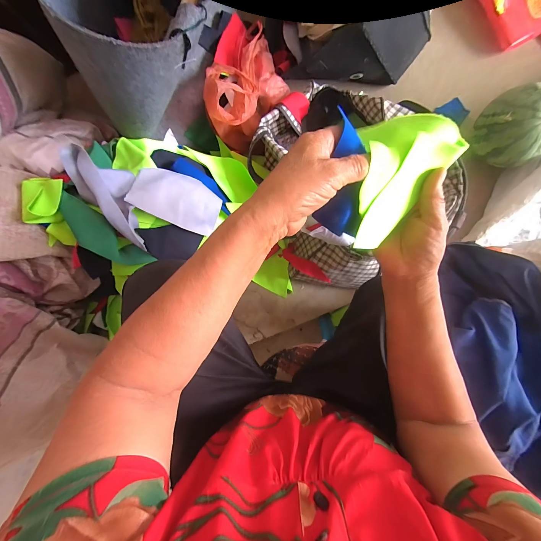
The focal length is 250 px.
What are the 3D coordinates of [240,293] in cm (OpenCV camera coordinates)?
(-3.0, 2.2, 24.3)

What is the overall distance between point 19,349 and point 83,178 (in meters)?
0.292

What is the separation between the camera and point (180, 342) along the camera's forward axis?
20.8 centimetres

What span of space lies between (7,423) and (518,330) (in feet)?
3.064

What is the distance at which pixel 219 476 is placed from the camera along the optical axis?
0.190 m

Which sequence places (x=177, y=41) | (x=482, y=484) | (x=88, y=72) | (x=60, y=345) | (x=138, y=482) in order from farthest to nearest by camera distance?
(x=60, y=345) > (x=88, y=72) > (x=177, y=41) > (x=482, y=484) > (x=138, y=482)

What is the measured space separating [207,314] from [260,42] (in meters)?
0.656

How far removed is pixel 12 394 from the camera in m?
0.380

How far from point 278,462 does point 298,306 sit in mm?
470

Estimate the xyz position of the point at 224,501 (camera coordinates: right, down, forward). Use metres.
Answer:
(-0.033, 0.163, 0.174)

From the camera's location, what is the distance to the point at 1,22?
576 millimetres

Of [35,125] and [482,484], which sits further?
[35,125]

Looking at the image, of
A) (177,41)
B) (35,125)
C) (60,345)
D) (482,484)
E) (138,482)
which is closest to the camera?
(138,482)

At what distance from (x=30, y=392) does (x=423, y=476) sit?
573 millimetres

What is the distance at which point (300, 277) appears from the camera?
0.640m

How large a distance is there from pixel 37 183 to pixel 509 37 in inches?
45.62

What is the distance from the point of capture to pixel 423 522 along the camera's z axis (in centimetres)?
17.3

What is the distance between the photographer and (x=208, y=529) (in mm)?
158

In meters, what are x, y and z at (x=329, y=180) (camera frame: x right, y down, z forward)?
(0.046, -0.071, 0.194)

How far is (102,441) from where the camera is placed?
0.172m

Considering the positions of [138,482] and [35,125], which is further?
[35,125]

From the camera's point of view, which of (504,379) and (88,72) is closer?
(88,72)

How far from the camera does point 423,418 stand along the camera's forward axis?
297mm
